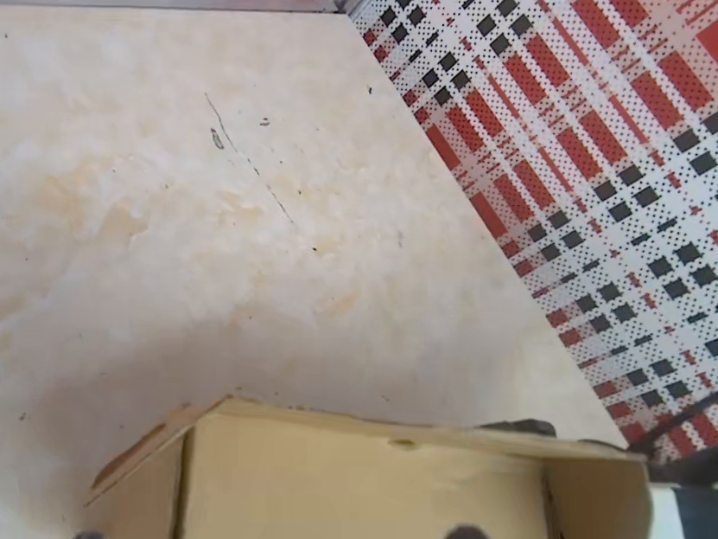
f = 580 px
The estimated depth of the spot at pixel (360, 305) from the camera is fifty-six centimetres.
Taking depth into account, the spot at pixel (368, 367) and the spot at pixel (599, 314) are forty-five centimetres apart.
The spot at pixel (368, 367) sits fifty-three centimetres from the camera.
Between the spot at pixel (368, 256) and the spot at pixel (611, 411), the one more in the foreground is the spot at pixel (368, 256).
